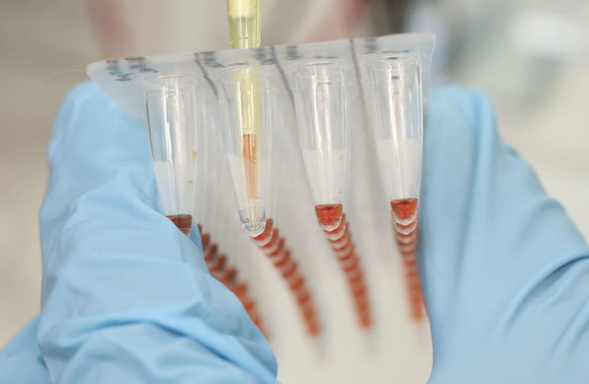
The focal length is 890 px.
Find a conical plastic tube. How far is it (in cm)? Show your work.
Position in the image: (173, 144)
Edge pixels: (168, 75), (180, 230)
Apparent size = √((180 − 168)² + (230 − 75)²) = 155 px
Real size ≈ 2.0 cm
Distance from the camera = focal length × real size ÷ apparent size = 890 × 2.0 ÷ 155 = 11.5 cm
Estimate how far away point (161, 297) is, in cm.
10.5
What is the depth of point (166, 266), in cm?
10.8
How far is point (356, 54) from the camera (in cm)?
11.0
